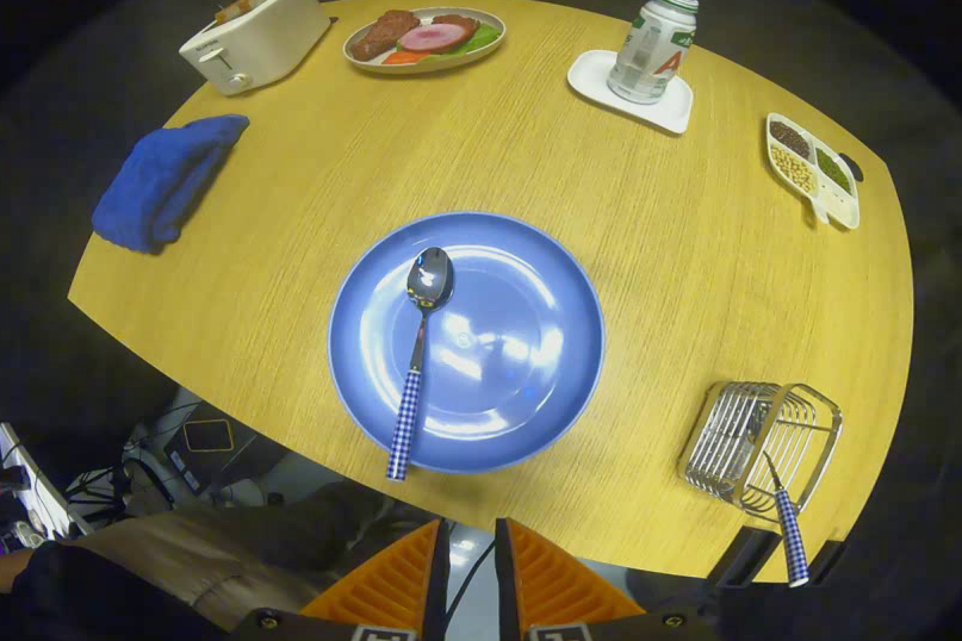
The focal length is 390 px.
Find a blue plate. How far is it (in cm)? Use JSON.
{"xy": [540, 287], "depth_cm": 29.3}
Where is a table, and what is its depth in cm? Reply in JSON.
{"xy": [278, 240], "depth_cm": 31.3}
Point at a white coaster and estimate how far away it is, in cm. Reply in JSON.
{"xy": [659, 113], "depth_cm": 29.1}
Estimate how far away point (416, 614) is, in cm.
8.2
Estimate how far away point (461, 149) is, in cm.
30.7
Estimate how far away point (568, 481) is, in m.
0.297
